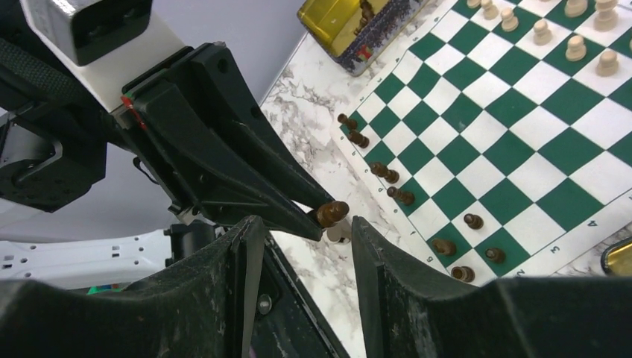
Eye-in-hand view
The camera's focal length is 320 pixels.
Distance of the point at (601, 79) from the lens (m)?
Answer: 0.306 m
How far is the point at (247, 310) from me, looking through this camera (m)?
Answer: 0.113 m
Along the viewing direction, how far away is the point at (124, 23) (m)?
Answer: 0.151 m
